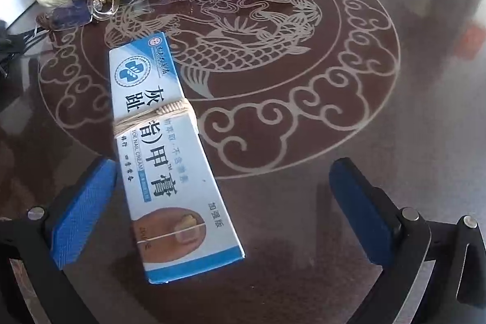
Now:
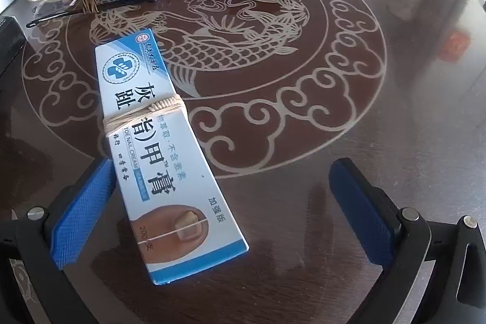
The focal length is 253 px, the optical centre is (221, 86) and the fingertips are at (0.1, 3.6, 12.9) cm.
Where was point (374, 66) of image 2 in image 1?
[388, 64]
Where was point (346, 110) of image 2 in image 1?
[359, 109]
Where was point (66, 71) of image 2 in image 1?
[82, 74]
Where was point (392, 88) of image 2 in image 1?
[405, 86]
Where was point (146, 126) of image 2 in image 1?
[153, 129]
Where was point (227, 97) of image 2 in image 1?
[240, 98]
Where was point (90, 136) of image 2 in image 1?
[105, 138]
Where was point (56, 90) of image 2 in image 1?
[72, 93]
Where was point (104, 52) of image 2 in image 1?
[117, 55]
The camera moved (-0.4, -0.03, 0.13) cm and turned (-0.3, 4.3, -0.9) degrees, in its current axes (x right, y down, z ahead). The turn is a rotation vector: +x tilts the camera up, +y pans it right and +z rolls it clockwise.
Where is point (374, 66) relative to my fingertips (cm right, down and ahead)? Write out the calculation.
Same point in image 1: (388, 64)
Lens distortion: too large to triangulate
Depth by eye ≈ 17.1 cm
Right of the camera ≈ 11.9 cm
Down from the camera ≈ -1.6 cm
Offset = (right, down, depth) − fingertips = (11.9, -1.6, 17.1) − (0.1, 3.6, 12.9) = (11.8, -5.2, 4.2) cm
Between the fingers? no
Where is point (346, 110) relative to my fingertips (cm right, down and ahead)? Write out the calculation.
Same point in image 1: (359, 109)
Lens distortion: too large to triangulate
Depth by eye ≈ 14.7 cm
Right of the camera ≈ 8.0 cm
Down from the camera ≈ 1.5 cm
Offset = (right, down, depth) − fingertips = (8.0, 1.5, 14.7) − (0.1, 3.6, 12.9) = (7.9, -2.1, 1.8) cm
Between the fingers? no
